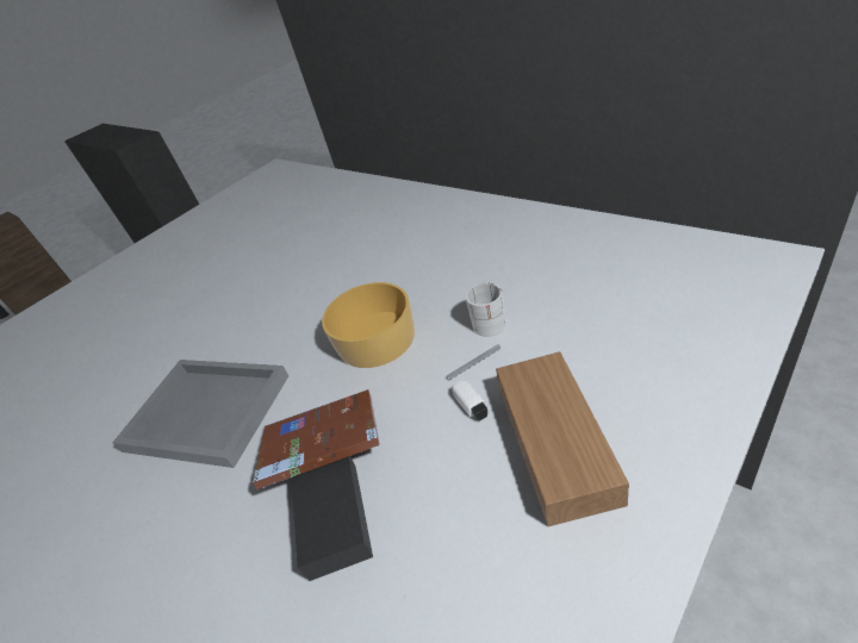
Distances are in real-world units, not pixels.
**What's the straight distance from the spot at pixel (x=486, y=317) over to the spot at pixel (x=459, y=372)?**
7.0 centimeters

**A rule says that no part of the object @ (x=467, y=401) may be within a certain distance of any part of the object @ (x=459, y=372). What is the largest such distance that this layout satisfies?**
1.8 centimeters

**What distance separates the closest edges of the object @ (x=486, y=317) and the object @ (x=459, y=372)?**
1.9 centimeters

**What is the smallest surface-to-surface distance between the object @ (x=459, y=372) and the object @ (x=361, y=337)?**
6.9 centimeters

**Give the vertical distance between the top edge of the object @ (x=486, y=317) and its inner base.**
4.3 centimeters

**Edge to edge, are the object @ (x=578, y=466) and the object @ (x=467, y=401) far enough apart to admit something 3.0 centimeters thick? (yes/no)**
no

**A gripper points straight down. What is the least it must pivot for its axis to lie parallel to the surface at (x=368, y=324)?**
90°

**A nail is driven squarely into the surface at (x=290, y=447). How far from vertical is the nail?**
18°

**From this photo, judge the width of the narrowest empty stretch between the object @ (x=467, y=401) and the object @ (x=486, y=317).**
7.8 centimeters

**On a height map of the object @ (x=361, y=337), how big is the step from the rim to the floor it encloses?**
4.4 centimeters

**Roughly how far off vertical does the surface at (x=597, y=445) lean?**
90°

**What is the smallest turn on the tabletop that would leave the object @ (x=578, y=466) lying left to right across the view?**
81°

